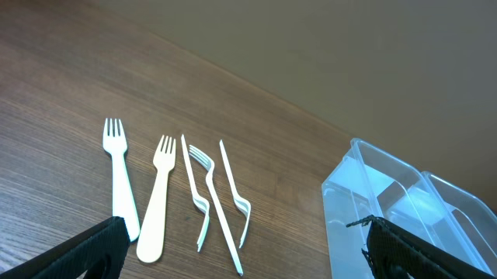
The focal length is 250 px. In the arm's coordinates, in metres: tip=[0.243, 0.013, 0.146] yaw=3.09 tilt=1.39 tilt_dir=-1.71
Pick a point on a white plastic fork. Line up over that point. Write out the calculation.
White plastic fork: at (200, 201)
Where the gripper would land: below the image
Gap right in the image ≈ 0.013 m
Gap up in the image ≈ 0.131 m
Image right, in the arm's axes = (cos(yaw), sin(yaw)) = (cos(3.09), sin(3.09)) = (-0.999, 0.052)
Image up, in the arm's axes = (-sin(yaw), cos(yaw)) = (-0.052, -0.999)
Move = gap right × image right + gap up × image up = 0.013 × (-0.999, 0.052) + 0.131 × (-0.052, -0.999) = (-0.020, -0.130) m
Target = tip + move = (0.243, 0.013) + (-0.020, -0.130) = (0.223, -0.117) m
Length of the move = √((-0.020)² + (-0.130)²) = 0.132 m
Lined up already (within 0.02 m)? 0.132 ≥ 0.02, so no
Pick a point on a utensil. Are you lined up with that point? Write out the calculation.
Utensil: at (151, 241)
Where the gripper would land: below the image
Gap right in the image ≈ -0.025 m
Gap up in the image ≈ 0.073 m
Image right, in the arm's axes = (cos(yaw), sin(yaw)) = (cos(3.09), sin(3.09)) = (-0.999, 0.052)
Image up, in the arm's axes = (-sin(yaw), cos(yaw)) = (-0.052, -0.999)
Move = gap right × image right + gap up × image up = -0.025 × (-0.999, 0.052) + 0.073 × (-0.052, -0.999) = (0.021, -0.074) m
Target = tip + move = (0.243, 0.013) + (0.021, -0.074) = (0.264, -0.061) m
Length of the move = √(0.021² + (-0.074)²) = 0.077 m
Lined up (within 0.02 m)? 0.077 ≥ 0.02, so no
